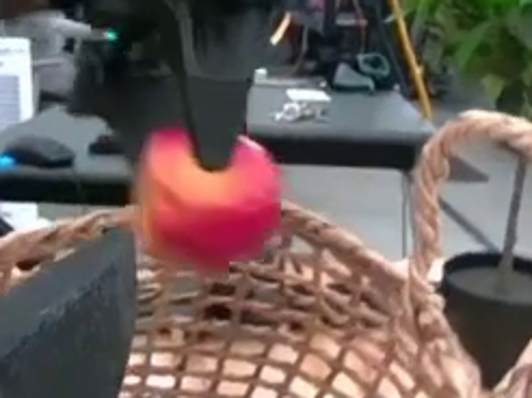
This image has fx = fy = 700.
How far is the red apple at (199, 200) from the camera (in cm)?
31.0
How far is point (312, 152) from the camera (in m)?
1.072
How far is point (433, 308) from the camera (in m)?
0.323
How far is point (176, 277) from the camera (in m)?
0.455
